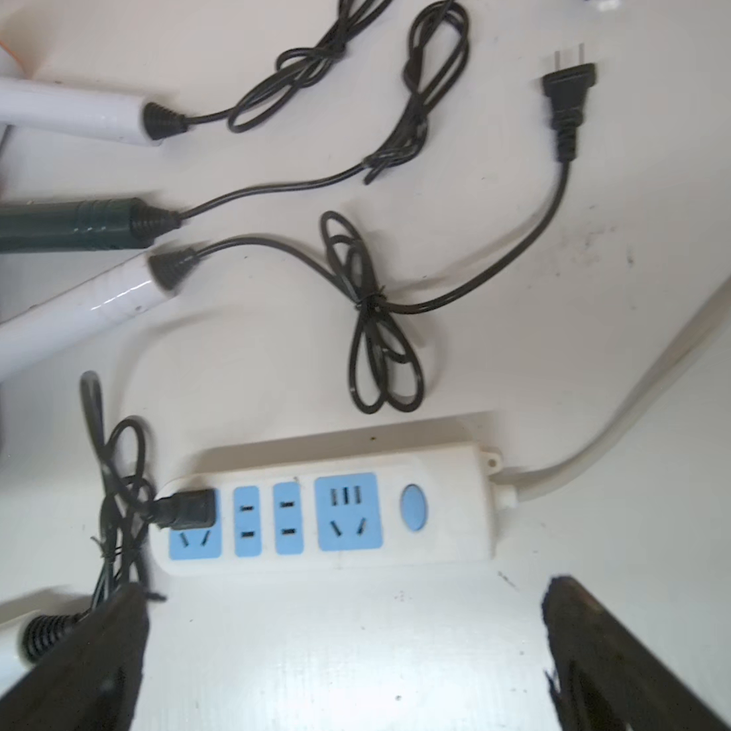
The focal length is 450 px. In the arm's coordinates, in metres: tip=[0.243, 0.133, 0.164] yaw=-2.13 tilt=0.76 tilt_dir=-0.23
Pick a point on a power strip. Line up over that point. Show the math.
Power strip: at (397, 508)
Going straight down, the gripper lands at: (417, 539)
Offset right in the image ~ -0.010 m
Offset up in the image ~ 0.014 m
Image right, in the arm's axes = (cos(yaw), sin(yaw)) = (cos(-2.13), sin(-2.13)) = (-0.531, -0.848)
Image up, in the arm's axes = (-sin(yaw), cos(yaw)) = (0.848, -0.531)
Move = offset right * image right + offset up * image up = -0.010 * (-0.531, -0.848) + 0.014 * (0.848, -0.531) = (0.017, 0.001) m
Target = tip + move = (0.243, 0.133) + (0.017, 0.001) = (0.260, 0.134) m
Distance to move = sqrt(0.017**2 + 0.001**2) = 0.017 m
Lined up before the move (within 0.02 m)? 0.017 < 0.02, so yes
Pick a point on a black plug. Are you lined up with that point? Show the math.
Black plug: at (189, 508)
Going straight down, the gripper lands at: (417, 539)
Offset right in the image ~ -0.122 m
Offset up in the image ~ 0.011 m
Image right, in the arm's axes = (cos(yaw), sin(yaw)) = (cos(-2.13), sin(-2.13)) = (-0.531, -0.848)
Image up, in the arm's axes = (-sin(yaw), cos(yaw)) = (0.848, -0.531)
Move = offset right * image right + offset up * image up = -0.122 * (-0.531, -0.848) + 0.011 * (0.848, -0.531) = (0.074, 0.098) m
Target = tip + move = (0.243, 0.133) + (0.074, 0.098) = (0.317, 0.231) m
Distance to move = sqrt(0.074**2 + 0.098**2) = 0.123 m
Lined up (within 0.02 m)? 0.123 >= 0.02, so no
